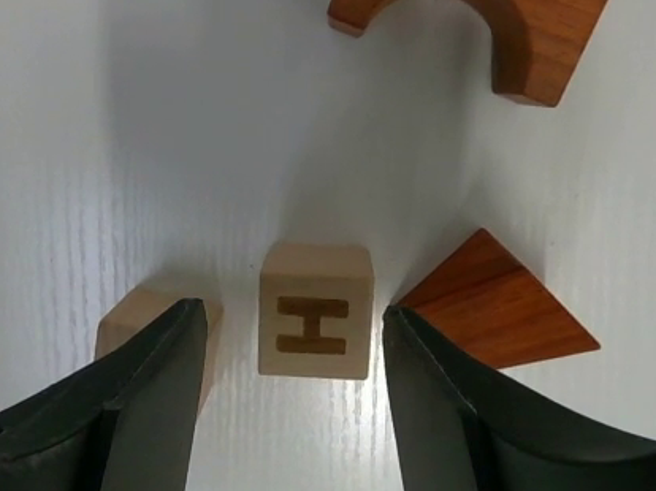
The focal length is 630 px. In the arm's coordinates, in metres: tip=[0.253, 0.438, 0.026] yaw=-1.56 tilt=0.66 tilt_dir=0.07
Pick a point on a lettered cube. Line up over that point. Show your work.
Lettered cube: at (314, 287)
Where the gripper would land: (291, 307)
Offset right in the image: about 0.006 m
Offset up in the image: about 0.005 m
Image right, in the arm's axes = (cos(yaw), sin(yaw)) = (cos(-1.56), sin(-1.56)) = (0.011, -1.000)
Image up, in the arm's axes = (-sin(yaw), cos(yaw)) = (1.000, 0.011)
Move = offset right * image right + offset up * image up = 0.006 * (0.011, -1.000) + 0.005 * (1.000, 0.011) = (0.005, -0.006) m
Goal = tip + move = (0.253, 0.438) + (0.005, -0.006) = (0.258, 0.432) m
Distance to move = sqrt(0.005^2 + (-0.006)^2) = 0.008 m
Lined up before the move (within 0.02 m)? 0.008 < 0.02, so yes
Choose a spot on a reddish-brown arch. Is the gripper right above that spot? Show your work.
Reddish-brown arch: at (539, 7)
Where the gripper would land: (291, 307)
Offset right in the image: about 0.057 m
Offset up in the image: about 0.072 m
Image right, in the arm's axes = (cos(yaw), sin(yaw)) = (cos(-1.56), sin(-1.56)) = (0.011, -1.000)
Image up, in the arm's axes = (-sin(yaw), cos(yaw)) = (1.000, 0.011)
Move = offset right * image right + offset up * image up = 0.057 * (0.011, -1.000) + 0.072 * (1.000, 0.011) = (0.073, -0.056) m
Goal = tip + move = (0.253, 0.438) + (0.073, -0.056) = (0.326, 0.382) m
Distance to move = sqrt(0.073^2 + (-0.056)^2) = 0.092 m
Lined up (within 0.02 m)? 0.092 >= 0.02, so no
